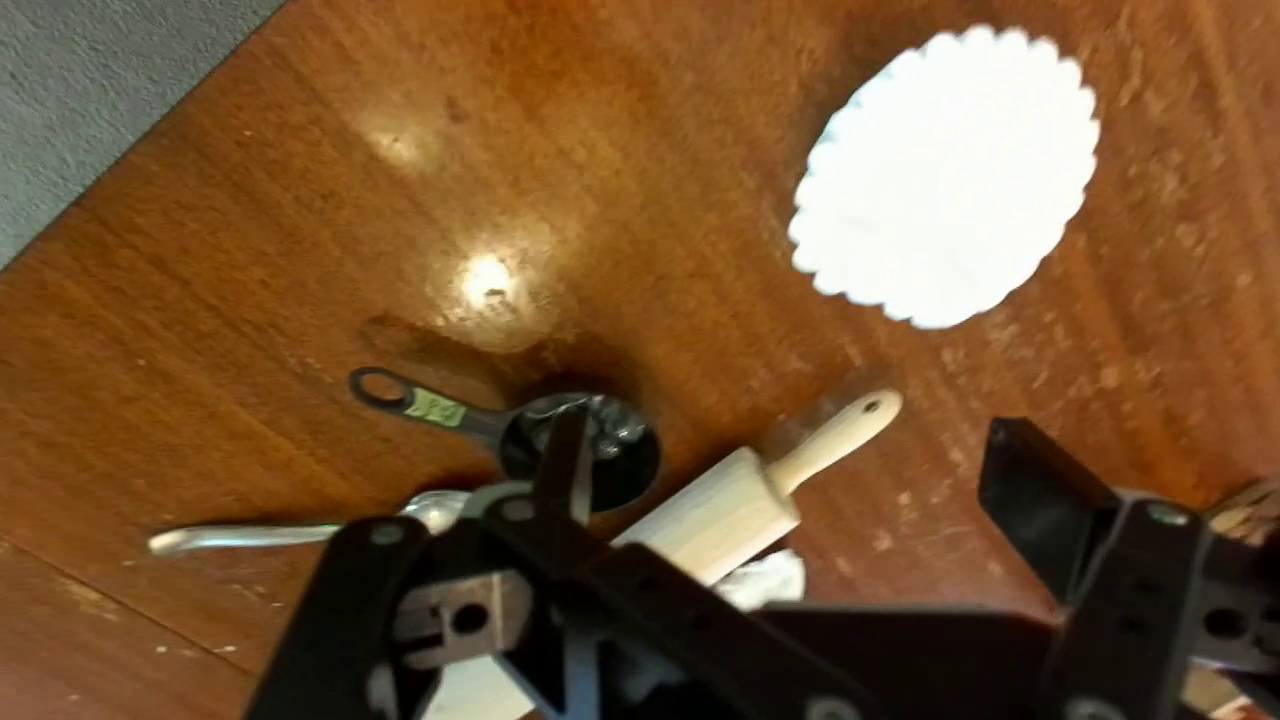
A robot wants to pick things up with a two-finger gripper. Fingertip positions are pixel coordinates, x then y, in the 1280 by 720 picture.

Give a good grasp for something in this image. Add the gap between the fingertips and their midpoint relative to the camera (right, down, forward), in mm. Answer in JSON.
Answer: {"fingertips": [[401, 425], [499, 349]], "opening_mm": 73, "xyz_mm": [-109, 14, 407]}

